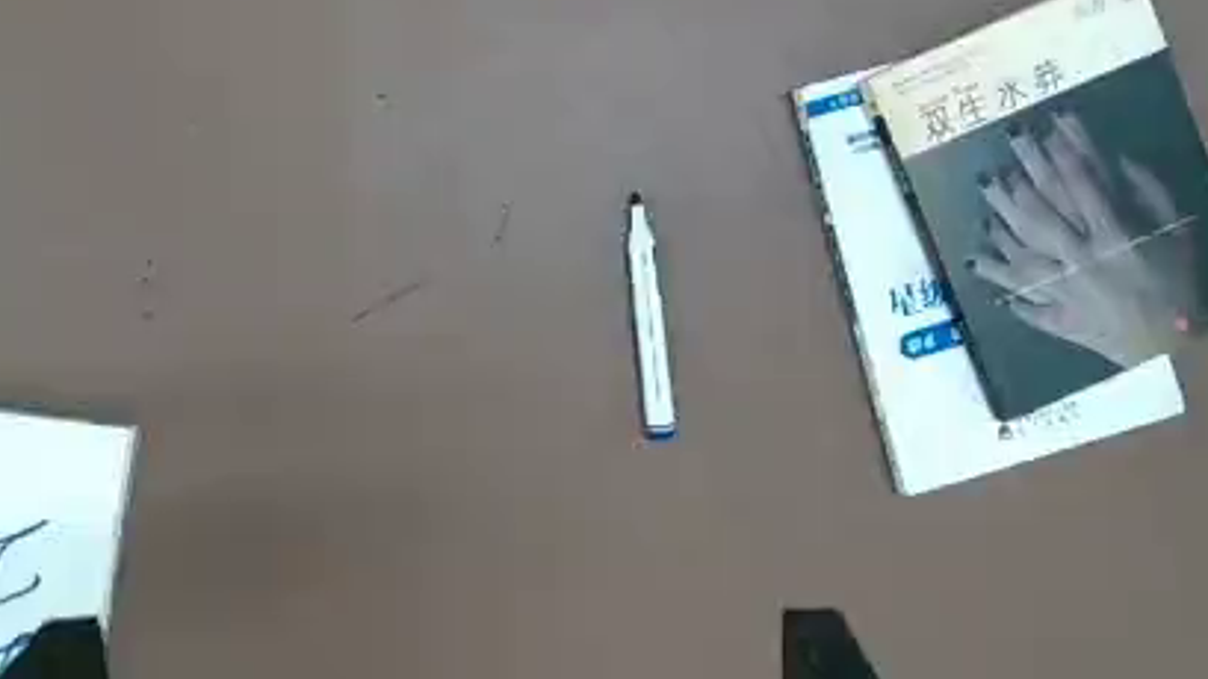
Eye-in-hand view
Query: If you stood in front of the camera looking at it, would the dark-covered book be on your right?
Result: no
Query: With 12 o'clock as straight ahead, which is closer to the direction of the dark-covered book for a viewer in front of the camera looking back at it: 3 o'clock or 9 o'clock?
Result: 9 o'clock
